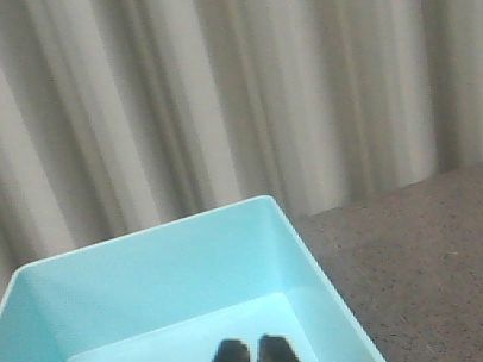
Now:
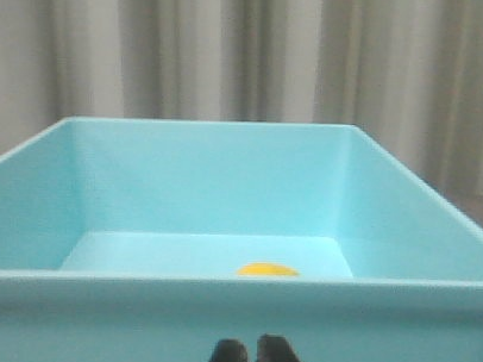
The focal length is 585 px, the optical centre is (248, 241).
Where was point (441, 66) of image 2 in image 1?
[334, 87]
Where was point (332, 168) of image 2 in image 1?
[262, 237]
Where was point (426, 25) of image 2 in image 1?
[308, 60]
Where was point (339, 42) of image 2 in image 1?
[237, 93]
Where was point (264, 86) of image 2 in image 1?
[183, 150]
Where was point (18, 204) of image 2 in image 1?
out of view
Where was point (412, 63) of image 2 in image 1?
[307, 95]
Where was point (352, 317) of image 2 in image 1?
out of view
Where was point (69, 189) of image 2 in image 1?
[40, 335]
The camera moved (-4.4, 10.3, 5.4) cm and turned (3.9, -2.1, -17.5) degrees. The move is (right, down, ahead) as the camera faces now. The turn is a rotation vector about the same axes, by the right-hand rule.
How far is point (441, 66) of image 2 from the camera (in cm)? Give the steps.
In image 1: (334, 87)
Lens distortion: small
With the camera's turn undone = (334, 87) rotated by (-3.9, 2.1, 17.5) degrees = (391, 163)
Parallax in y = 163 − 66 = 97 px
Pixels from centre = 163 − 241 = -78 px
Depth = (focal length × move down − pixels from centre × move ahead) ÷ parallax = (585 × 10.3 − (-78) × 5.4) ÷ 97 = (6025.5 − (-421.2)) ÷ 97 = 6446.7 ÷ 97 = 66.5 cm
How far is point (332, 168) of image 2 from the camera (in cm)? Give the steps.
In image 1: (262, 237)
Lens distortion: small
With the camera's turn undone = (262, 237) rotated by (-3.9, 2.1, 17.5) degrees = (278, 284)
Parallax in y = 284 − 168 = 116 px
Pixels from centre = 284 − 241 = 43 px
Depth = (focal length × move down − pixels from centre × move ahead) ÷ parallax = (585 × 10.3 − 43 × 5.4) ÷ 116 = (6025.5 − 232.2) ÷ 116 = 5793.3 ÷ 116 = 49.9 cm
